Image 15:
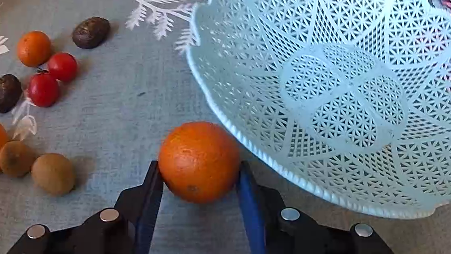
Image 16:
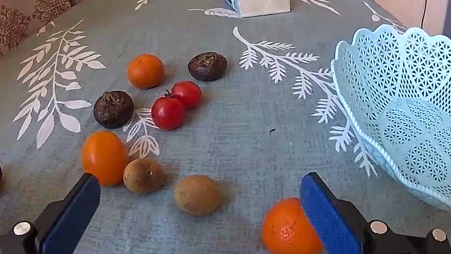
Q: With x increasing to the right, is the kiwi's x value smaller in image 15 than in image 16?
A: yes
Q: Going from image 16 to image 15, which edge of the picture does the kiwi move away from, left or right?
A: right
